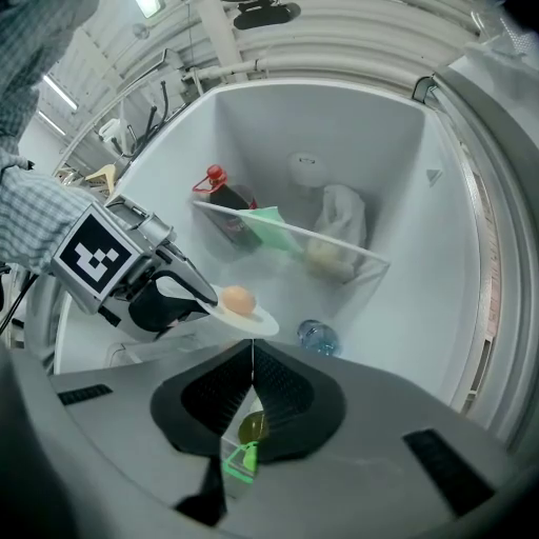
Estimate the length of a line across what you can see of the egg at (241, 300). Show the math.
True span ~ 5.5 cm
Edges: (222, 291), (254, 307)
Span in the image = sqrt((254 - 222)**2 + (307 - 291)**2) = 36 px
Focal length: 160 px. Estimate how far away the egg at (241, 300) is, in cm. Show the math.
Depth = focal length * true span / span in the image = 160 * 5.5 / 36 = 24.4 cm
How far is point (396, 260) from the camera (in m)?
0.187
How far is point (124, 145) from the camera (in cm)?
60.0
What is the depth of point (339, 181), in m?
0.337
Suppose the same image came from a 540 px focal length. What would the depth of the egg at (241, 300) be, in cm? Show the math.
Depth = focal length * true span / span in the image = 540 * 5.5 / 36 = 82.5 cm
